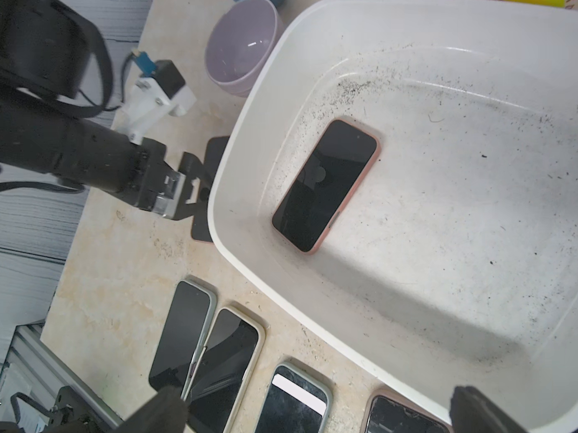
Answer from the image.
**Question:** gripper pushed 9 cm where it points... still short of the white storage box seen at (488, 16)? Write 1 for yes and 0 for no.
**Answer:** 1

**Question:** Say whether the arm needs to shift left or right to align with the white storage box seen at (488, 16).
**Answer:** Right

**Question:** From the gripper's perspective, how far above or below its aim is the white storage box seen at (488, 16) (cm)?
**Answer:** Up by 12.9 cm

